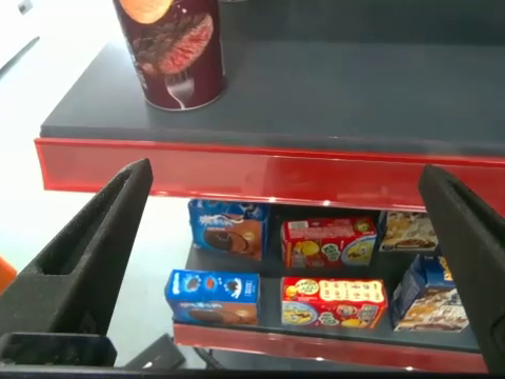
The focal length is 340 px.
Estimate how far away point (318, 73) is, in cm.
27.4
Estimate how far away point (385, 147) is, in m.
0.22
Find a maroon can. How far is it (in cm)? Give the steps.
Position in the image: (169, 26)
Endpoints: (133, 56), (221, 49)
Size in the image = sqrt((221 - 133)^2 + (56 - 49)^2) = 88 px
True size ≈ 5.8 cm
Depth = focal length * true size / size in the image = 340 * 5.8 / 88 = 22.4 cm
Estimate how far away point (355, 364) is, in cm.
55.6
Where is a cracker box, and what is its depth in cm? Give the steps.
Position in the image: (322, 301)
Endpoints: (282, 300), (387, 304)
Size in the image = sqrt((387 - 282)^2 + (304 - 300)^2) = 105 px
True size ≈ 14.7 cm
Depth = focal length * true size / size in the image = 340 * 14.7 / 105 = 47.6 cm
